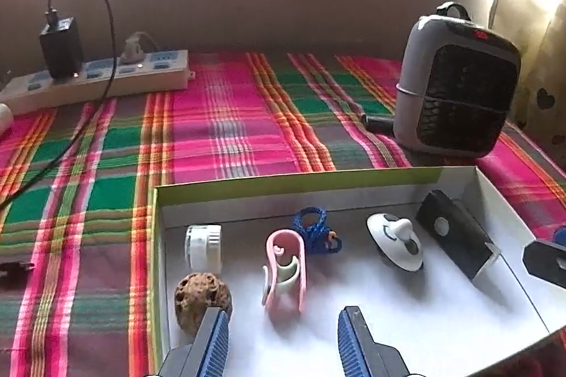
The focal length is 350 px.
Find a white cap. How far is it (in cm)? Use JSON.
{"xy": [202, 245], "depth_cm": 18.3}
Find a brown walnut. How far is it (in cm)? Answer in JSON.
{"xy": [202, 297], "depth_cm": 15.8}
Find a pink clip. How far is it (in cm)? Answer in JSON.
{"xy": [286, 269], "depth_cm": 19.1}
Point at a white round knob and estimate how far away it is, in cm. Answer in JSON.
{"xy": [395, 240], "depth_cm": 20.4}
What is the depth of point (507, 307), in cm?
20.0
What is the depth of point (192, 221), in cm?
22.2
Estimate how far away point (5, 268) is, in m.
0.181
